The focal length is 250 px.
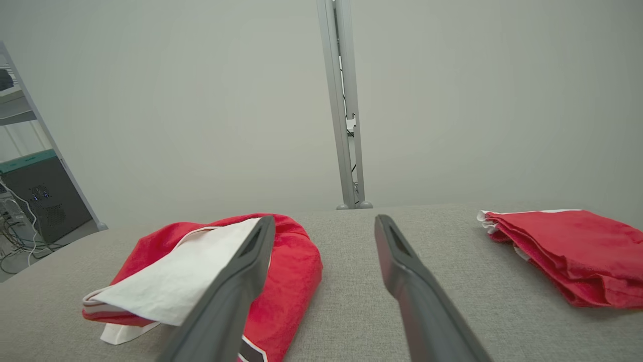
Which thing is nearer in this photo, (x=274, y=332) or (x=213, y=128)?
(x=274, y=332)

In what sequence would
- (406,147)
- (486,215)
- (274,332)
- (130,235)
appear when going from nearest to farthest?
(274,332), (486,215), (130,235), (406,147)

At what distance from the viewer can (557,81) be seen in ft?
1.791

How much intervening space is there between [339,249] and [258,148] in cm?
48.8

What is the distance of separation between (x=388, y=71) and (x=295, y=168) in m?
0.352

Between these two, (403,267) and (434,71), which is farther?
(434,71)

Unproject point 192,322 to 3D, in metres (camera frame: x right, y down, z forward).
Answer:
(-0.032, 0.030, 0.061)

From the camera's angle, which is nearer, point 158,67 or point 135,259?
point 135,259

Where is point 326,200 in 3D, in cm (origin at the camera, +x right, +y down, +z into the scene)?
(1.6, 0.2, 75.6)

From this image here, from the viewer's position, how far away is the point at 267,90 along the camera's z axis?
2.163 feet

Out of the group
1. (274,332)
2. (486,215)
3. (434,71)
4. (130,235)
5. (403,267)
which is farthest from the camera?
(434,71)

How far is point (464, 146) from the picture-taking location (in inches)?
25.18

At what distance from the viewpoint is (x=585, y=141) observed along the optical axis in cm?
58.0

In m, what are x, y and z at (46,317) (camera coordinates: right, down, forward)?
(-0.362, 0.155, 0.305)

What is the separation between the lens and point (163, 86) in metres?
0.689

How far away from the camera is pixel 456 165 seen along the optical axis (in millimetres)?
661

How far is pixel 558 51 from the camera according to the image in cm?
52.4

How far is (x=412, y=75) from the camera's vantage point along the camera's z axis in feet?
1.970

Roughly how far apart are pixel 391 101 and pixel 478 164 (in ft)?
0.938

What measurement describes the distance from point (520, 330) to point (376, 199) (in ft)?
1.816

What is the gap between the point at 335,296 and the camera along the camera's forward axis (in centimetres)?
26.3

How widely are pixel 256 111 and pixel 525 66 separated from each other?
66.6cm

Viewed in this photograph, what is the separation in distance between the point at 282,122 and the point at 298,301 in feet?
1.840
